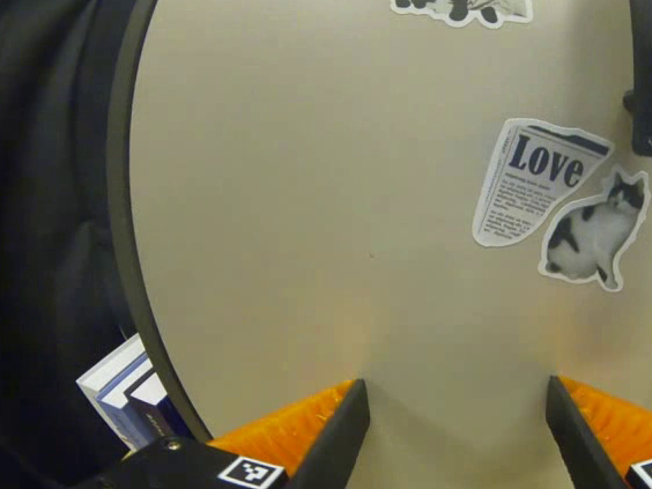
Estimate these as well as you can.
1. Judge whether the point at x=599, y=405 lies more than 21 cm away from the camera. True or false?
False
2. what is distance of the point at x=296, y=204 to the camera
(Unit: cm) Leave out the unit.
14.5
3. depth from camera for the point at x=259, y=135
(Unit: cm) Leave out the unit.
14.3
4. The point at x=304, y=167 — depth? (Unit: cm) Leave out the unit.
14.0
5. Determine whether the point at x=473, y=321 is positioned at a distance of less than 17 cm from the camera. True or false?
True
